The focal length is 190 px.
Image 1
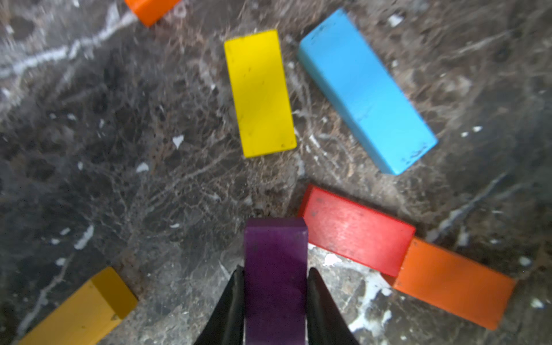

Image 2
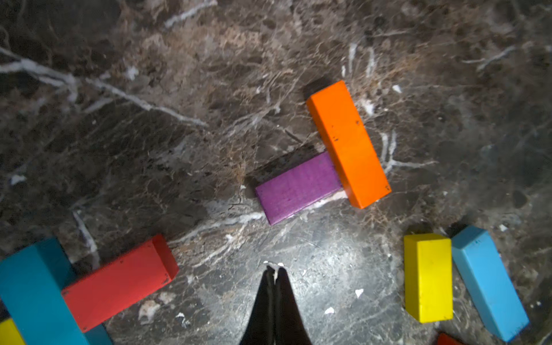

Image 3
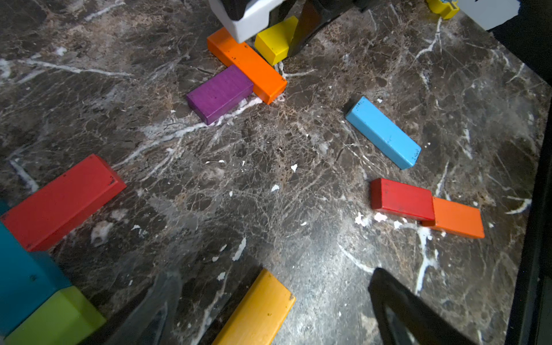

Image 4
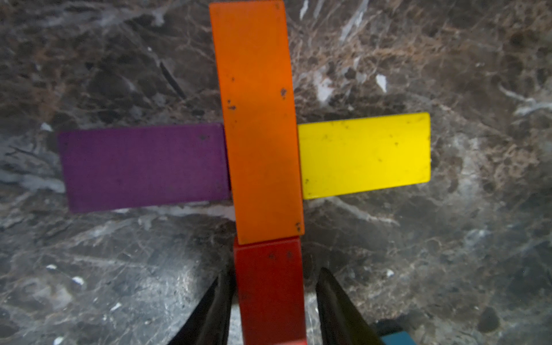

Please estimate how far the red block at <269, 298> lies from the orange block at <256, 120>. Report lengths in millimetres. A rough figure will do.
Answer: 71 mm or so.
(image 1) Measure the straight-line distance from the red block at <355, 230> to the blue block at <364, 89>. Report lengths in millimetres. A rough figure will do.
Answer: 72 mm or so.
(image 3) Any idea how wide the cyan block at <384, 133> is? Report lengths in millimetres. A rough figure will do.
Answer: Probably around 32 mm.
